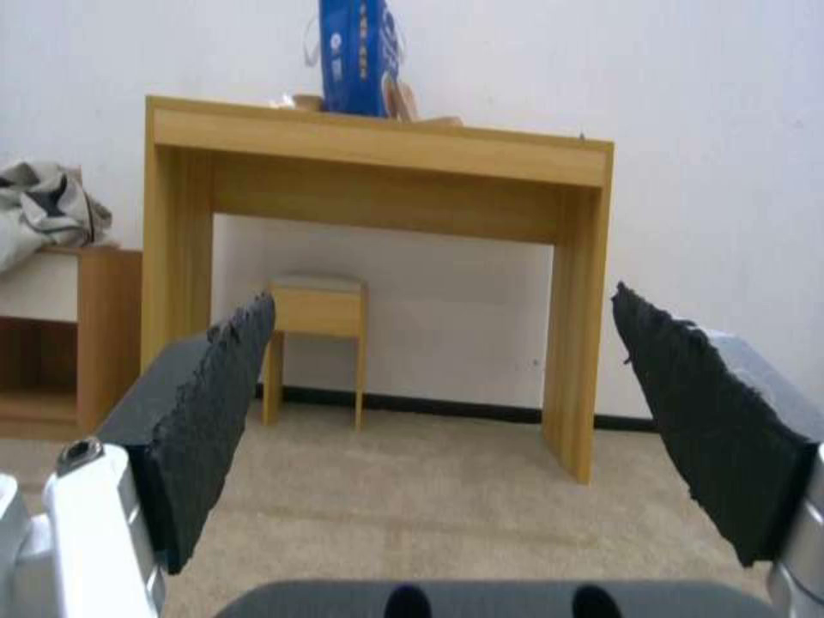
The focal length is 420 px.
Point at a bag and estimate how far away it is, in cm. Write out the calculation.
Position in the image: (359, 37)
Endpoints: (321, 58), (398, 58)
Apparent size = 398 − 321 = 77 px
Physical size ≈ 25.6 cm
Distance = focal length × physical size ÷ apparent size = 420 × 25.6 ÷ 77 = 139.6 cm
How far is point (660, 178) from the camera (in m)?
1.691
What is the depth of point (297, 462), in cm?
125.4
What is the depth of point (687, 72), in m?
1.667
